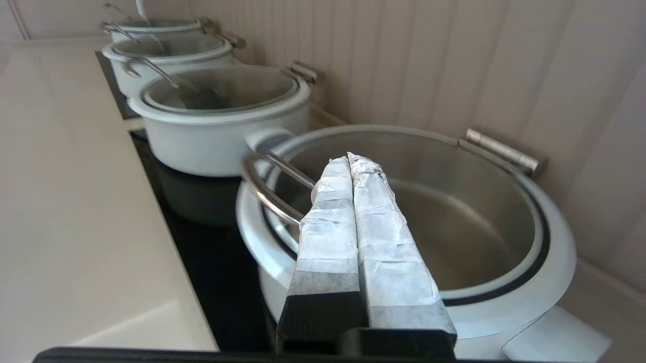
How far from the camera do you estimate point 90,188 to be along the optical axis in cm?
54.5

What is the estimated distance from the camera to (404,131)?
1.534 feet

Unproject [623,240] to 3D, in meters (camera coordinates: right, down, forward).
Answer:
(0.347, 0.068, 0.364)

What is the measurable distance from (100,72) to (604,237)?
1.412 meters

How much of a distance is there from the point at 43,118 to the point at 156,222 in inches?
23.64

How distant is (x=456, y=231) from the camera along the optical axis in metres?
0.436

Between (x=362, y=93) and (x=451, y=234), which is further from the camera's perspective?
(x=362, y=93)

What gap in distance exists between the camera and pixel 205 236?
0.447 m

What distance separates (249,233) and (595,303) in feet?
1.345

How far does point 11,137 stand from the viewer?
0.708m

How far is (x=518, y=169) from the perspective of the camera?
418mm

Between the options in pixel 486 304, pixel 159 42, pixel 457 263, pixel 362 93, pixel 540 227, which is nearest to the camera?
pixel 486 304

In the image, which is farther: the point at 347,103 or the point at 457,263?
the point at 347,103

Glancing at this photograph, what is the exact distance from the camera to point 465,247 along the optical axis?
415 millimetres

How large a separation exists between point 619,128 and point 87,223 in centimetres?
68.8

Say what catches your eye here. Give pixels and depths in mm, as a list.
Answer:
- lid (453, 217): 451 mm

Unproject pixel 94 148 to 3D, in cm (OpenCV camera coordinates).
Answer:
(-47.5, -6.9, 66.5)

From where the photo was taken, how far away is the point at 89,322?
335 mm
